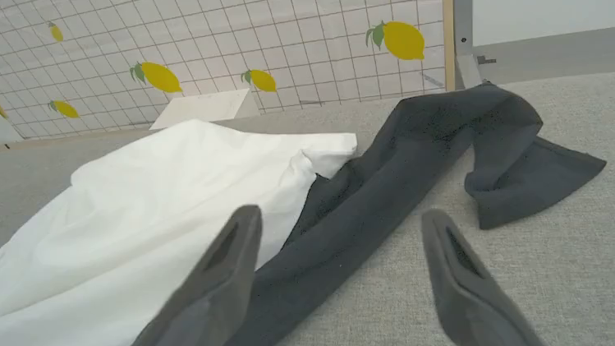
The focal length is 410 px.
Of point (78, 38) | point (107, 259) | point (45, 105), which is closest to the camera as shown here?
point (107, 259)

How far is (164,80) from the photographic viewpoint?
1.00m

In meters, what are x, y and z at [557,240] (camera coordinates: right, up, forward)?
(0.150, -0.040, 0.233)

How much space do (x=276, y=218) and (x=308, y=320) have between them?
0.07 m

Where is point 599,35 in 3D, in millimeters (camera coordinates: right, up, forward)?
(678, 319, 895)

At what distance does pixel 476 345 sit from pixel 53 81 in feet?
4.08

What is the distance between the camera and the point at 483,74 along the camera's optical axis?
1000mm

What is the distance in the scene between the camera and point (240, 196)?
28.6 centimetres

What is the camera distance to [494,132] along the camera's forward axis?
29.6 cm

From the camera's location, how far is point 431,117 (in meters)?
0.30

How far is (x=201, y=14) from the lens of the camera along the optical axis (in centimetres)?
86.4

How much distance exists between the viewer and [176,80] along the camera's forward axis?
1000 millimetres

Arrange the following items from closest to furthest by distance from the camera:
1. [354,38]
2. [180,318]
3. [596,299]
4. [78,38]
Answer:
1. [180,318]
2. [596,299]
3. [354,38]
4. [78,38]

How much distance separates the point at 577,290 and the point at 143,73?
1.01m

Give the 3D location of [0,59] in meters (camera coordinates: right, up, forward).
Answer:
(-0.787, 0.291, 1.046)

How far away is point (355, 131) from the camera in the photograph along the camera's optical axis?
14.55 inches

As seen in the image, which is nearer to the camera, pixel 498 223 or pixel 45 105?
pixel 498 223

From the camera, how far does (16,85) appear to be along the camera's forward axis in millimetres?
1100

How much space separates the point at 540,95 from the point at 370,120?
154 mm

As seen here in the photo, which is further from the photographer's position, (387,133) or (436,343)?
(387,133)

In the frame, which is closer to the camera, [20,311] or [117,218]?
[20,311]

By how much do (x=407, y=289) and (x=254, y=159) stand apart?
153 millimetres

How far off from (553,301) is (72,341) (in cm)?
27.5
